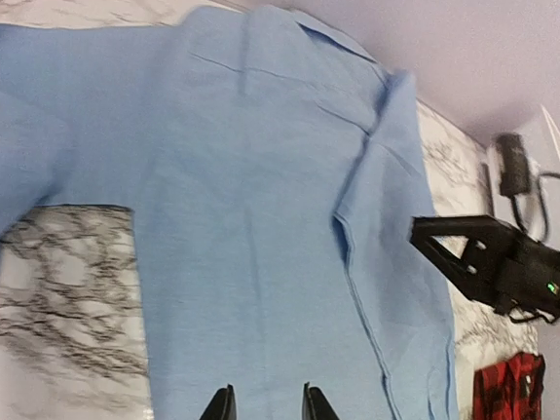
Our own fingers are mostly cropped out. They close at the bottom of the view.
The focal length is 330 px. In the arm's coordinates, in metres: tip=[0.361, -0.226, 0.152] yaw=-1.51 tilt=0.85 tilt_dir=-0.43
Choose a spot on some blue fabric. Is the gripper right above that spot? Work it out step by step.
Blue fabric: at (256, 141)
Where the gripper would land: (175, 360)
Gap right in the image ≈ 0.060 m
Gap up in the image ≈ 0.185 m
Image right, in the arm's axes = (cos(yaw), sin(yaw)) = (cos(-1.51), sin(-1.51)) = (0.061, -0.998)
Image up, in the arm's axes = (-sin(yaw), cos(yaw)) = (0.998, 0.061)
Move = gap right × image right + gap up × image up = 0.060 × (0.061, -0.998) + 0.185 × (0.998, 0.061) = (0.188, -0.049) m
Target = tip + move = (0.361, -0.226) + (0.188, -0.049) = (0.549, -0.275) m
Distance to move = √(0.188² + (-0.049)²) = 0.194 m
Lined up (within 0.02 m)? 0.194 ≥ 0.02, so no
